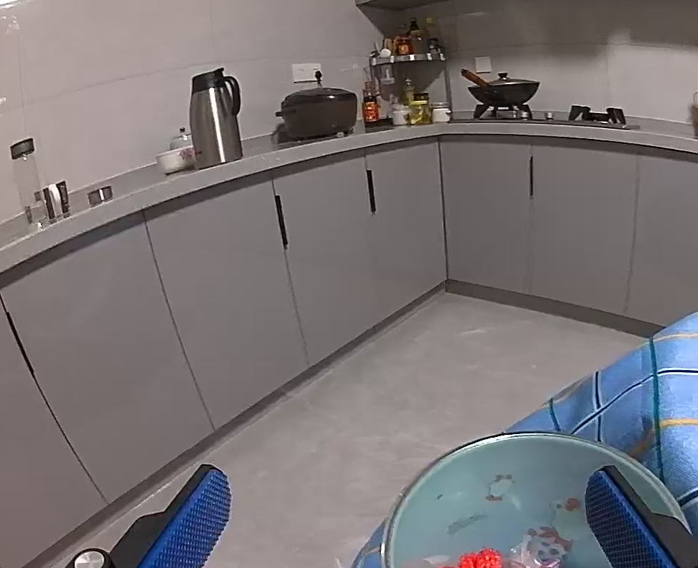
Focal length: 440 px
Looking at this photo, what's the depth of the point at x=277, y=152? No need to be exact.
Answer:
Somewhere near 120 cm.
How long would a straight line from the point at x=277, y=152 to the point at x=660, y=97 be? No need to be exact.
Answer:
About 163 cm, straight-line.
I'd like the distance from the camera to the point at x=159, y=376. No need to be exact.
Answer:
Approximately 107 cm.
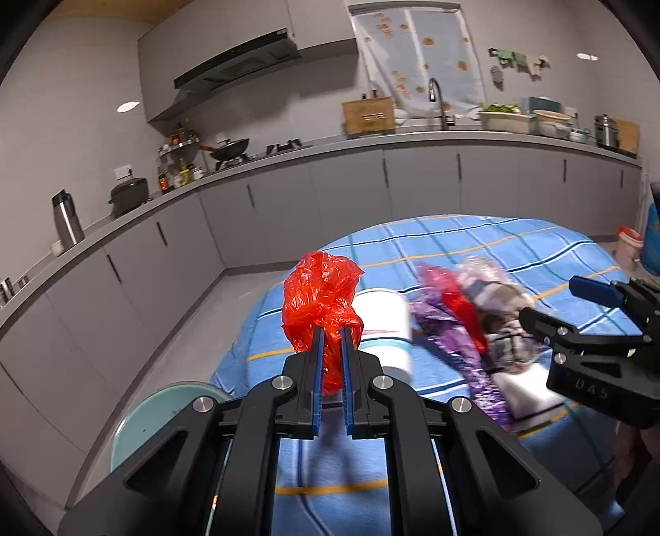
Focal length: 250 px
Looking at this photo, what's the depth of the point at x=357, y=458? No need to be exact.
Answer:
Somewhere near 15 cm.
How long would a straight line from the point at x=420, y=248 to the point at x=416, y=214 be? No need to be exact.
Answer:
About 108 cm, straight-line.
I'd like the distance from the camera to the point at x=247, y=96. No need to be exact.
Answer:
Approximately 164 cm.
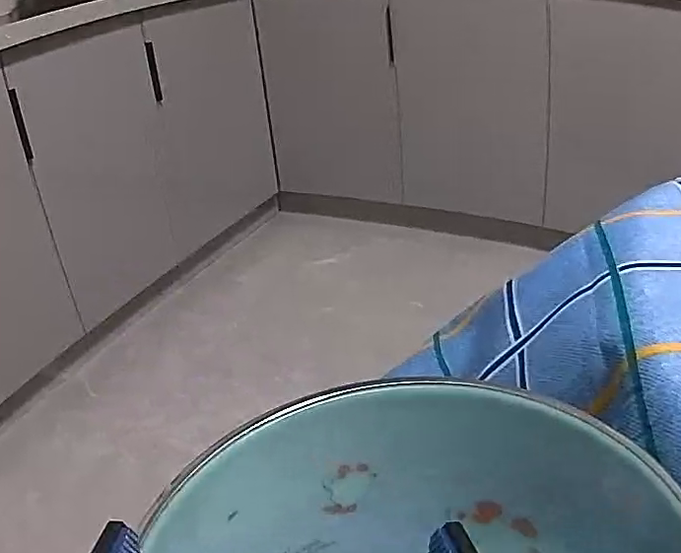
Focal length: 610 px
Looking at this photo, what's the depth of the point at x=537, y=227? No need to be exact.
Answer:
Somewhere near 160 cm.
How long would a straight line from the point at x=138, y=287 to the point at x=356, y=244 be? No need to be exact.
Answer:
About 62 cm, straight-line.
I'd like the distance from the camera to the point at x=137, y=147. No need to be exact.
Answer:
Approximately 134 cm.
